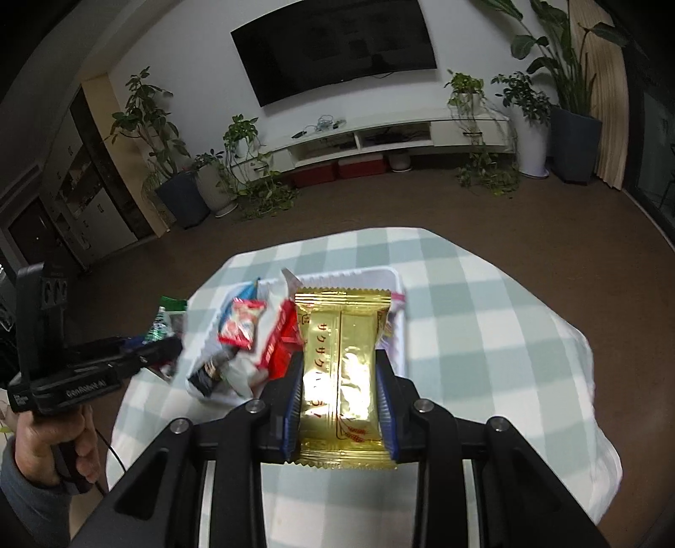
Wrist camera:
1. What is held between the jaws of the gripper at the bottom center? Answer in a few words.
A shiny gold packet
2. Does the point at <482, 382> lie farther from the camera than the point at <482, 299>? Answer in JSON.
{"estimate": false}
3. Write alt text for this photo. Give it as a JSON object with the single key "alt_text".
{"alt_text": "A wide-angle view of a living room with potted plants and a wall-mounted TV, with grippers in front of a checked tablecloth and a tray of packets."}
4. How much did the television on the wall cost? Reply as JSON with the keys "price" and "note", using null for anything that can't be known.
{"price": null, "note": "The photo doesn't show what the television cost."}
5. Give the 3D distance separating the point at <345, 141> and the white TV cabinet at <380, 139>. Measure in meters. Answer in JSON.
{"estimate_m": 0.278}
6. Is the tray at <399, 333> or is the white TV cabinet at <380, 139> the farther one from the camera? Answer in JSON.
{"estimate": "white TV cabinet"}
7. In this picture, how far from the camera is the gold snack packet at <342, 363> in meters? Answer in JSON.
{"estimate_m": 0.087}
